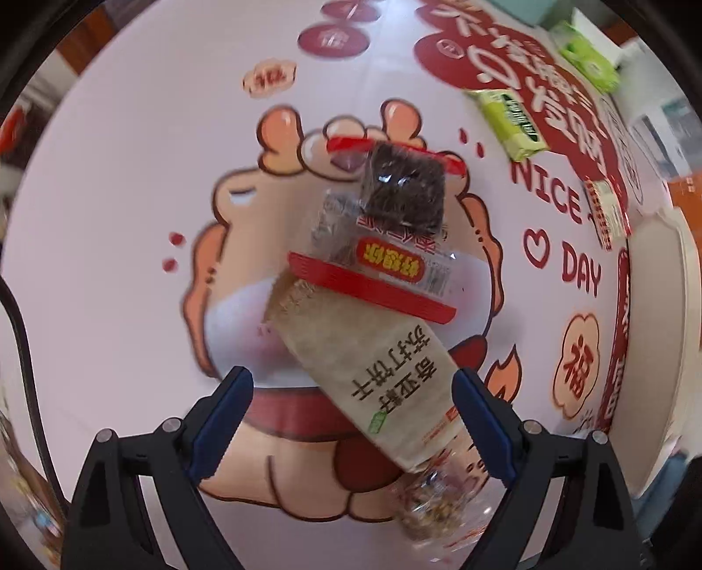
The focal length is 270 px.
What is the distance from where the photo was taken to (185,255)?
4.75 inches

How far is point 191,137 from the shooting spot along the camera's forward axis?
121 mm

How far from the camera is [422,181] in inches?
4.61

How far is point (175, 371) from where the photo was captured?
118mm

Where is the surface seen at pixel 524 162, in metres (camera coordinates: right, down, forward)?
(0.132, -0.102, 0.153)

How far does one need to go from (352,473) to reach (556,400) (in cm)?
16.2

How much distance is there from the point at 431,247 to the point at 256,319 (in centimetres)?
9.0

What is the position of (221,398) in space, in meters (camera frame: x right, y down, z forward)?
(-0.046, 0.036, 0.084)

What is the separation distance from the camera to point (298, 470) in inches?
4.93

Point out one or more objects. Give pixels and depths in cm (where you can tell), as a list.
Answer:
- beige cracker packet (373, 363): 11.8 cm
- green packet (511, 125): 13.4 cm
- clear candy wrapper (434, 530)
- printed pink tablecloth (131, 219): 11.5 cm
- white-and-red packet (608, 210)

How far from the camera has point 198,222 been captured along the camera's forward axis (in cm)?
12.2

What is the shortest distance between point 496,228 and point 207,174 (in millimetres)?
173

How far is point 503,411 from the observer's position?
7.5 centimetres

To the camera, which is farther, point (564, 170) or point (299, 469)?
point (564, 170)

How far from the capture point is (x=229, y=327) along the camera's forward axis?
0.123m

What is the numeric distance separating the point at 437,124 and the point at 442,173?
5.7 cm

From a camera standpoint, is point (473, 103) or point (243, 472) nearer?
point (243, 472)
